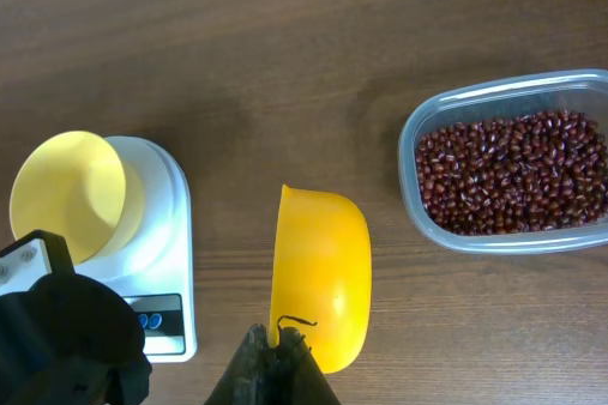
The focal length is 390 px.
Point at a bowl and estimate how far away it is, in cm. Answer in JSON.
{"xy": [594, 91], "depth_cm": 26.8}
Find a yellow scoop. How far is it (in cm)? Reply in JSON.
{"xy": [321, 265], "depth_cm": 11.1}
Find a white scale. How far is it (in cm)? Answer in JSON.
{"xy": [145, 271], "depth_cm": 36.7}
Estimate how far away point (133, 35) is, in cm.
45.7
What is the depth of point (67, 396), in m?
0.154
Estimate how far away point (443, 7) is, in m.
0.374
